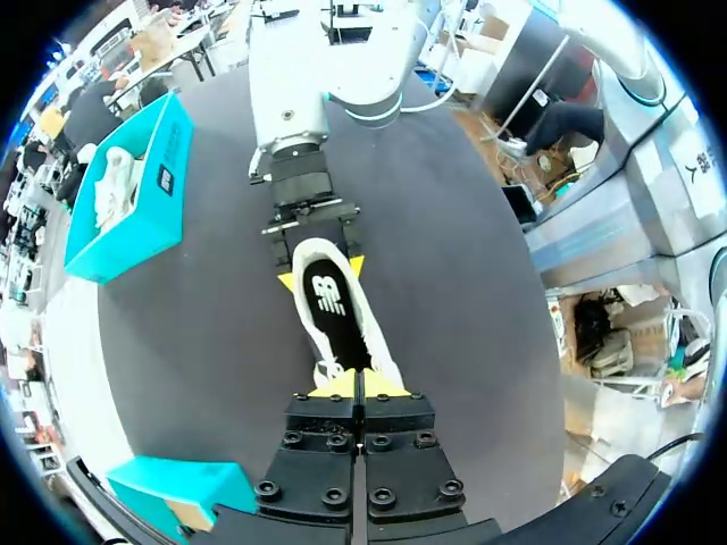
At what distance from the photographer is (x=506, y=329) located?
1.187 feet

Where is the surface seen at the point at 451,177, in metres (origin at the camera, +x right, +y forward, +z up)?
(0.177, 0.420, 0.198)

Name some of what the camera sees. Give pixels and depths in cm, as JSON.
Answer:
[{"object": "black insole", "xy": [334, 308], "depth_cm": 31.8}]

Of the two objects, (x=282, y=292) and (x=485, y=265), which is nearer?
(x=282, y=292)

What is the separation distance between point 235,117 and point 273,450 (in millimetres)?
701

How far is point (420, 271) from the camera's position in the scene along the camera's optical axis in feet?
1.224

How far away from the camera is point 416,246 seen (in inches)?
15.02

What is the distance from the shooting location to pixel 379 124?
349mm

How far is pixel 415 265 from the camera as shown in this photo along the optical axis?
1.230 feet

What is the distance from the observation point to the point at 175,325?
322 mm

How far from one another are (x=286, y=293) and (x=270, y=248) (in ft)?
0.261

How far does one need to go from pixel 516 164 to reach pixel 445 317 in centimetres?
175.2

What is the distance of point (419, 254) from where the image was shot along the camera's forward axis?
37.9cm

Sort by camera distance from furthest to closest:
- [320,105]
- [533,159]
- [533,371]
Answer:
[533,159], [533,371], [320,105]

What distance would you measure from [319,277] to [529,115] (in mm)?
2079

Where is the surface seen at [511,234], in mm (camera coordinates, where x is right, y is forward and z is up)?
(297, 404, 87)

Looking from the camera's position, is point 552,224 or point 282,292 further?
point 552,224

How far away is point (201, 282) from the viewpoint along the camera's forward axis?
1.126 feet
